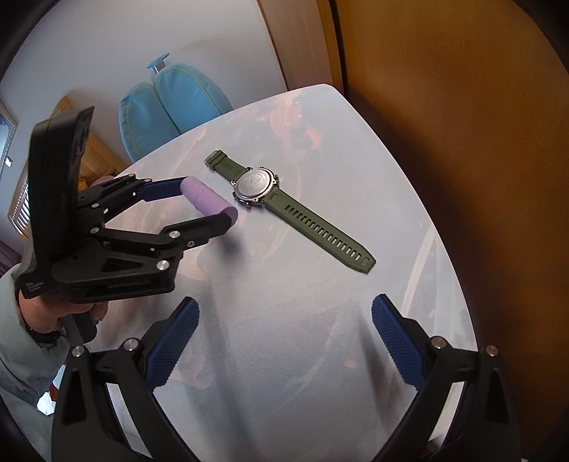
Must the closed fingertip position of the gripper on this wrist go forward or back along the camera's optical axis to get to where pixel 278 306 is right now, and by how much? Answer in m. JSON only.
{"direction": "forward", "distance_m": 0.048}

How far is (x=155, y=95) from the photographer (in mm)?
546

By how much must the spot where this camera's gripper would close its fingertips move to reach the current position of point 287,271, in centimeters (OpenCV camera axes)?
(-0.1, -0.6, 6.0)

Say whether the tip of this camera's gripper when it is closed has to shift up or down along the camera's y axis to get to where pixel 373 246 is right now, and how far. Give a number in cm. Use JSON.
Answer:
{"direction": "up", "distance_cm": 2.7}

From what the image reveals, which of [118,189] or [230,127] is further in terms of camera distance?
[230,127]

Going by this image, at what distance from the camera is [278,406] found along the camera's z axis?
138mm

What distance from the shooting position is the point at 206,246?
8.76 inches

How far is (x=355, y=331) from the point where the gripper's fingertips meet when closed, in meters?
0.069

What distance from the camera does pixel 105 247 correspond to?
103 mm

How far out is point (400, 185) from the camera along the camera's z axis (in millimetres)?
198

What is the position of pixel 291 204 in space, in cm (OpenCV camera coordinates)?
(0.5, -3.1, 21.1)

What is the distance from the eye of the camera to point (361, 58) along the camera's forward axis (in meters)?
0.221

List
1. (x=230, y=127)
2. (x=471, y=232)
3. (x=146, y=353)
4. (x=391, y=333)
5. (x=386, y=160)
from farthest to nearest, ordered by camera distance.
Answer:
(x=230, y=127), (x=386, y=160), (x=471, y=232), (x=391, y=333), (x=146, y=353)

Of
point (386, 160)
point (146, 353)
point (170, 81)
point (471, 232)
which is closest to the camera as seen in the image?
point (146, 353)

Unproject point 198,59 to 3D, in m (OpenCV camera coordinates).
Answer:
(-0.412, -0.820, 0.695)

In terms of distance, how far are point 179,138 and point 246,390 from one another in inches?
16.28

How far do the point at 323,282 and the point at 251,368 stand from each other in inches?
3.83

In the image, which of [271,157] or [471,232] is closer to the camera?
[471,232]

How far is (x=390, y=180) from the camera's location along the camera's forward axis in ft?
0.667

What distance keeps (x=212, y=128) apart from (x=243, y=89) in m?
0.816

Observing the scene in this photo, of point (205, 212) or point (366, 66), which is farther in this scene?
point (366, 66)

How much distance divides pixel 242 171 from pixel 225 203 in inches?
3.46

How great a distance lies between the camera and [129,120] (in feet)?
1.815

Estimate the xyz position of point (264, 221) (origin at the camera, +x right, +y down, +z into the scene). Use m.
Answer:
(-0.023, -0.015, 0.218)

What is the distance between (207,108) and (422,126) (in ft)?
2.245

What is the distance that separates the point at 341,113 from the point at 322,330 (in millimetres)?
278

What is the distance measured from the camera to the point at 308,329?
0.535 ft
